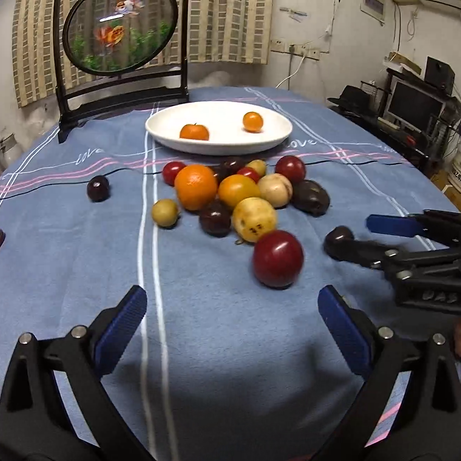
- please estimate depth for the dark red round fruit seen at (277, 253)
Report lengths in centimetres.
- 14.5 centimetres
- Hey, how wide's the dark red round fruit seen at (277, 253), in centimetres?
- 3.7 centimetres
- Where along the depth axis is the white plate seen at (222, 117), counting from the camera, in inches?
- 16.7 inches
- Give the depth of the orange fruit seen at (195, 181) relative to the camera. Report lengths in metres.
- 0.200 metres
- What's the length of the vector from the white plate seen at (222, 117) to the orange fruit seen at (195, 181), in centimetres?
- 29.3 centimetres
